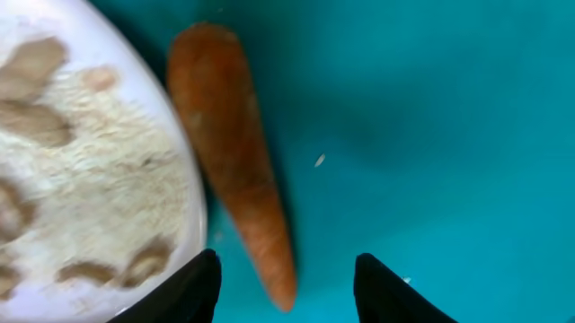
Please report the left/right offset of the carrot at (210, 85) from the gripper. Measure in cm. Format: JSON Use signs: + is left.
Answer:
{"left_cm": 2.3}
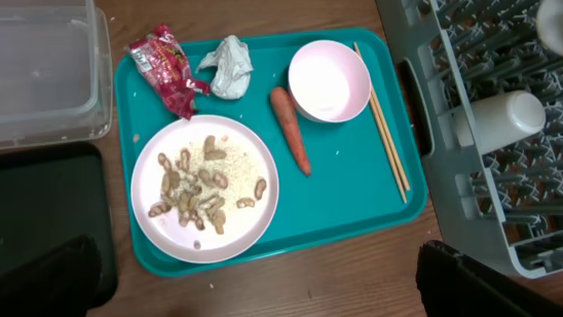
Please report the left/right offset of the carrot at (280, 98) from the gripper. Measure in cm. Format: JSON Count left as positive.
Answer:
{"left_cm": -2.8}
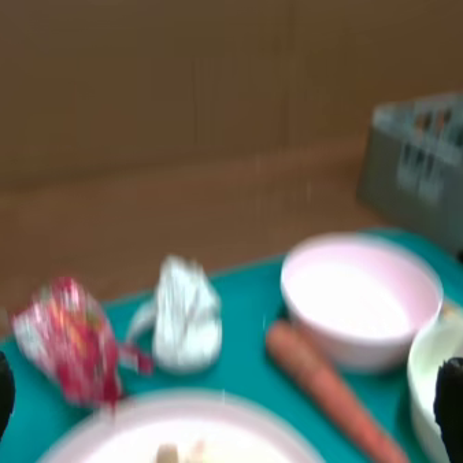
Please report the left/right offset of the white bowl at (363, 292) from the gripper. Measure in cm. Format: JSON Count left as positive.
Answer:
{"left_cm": -11.8}
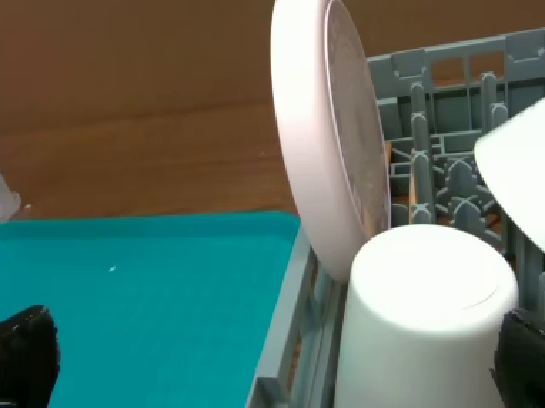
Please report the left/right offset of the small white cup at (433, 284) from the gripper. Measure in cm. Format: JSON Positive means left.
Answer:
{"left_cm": -5.2}
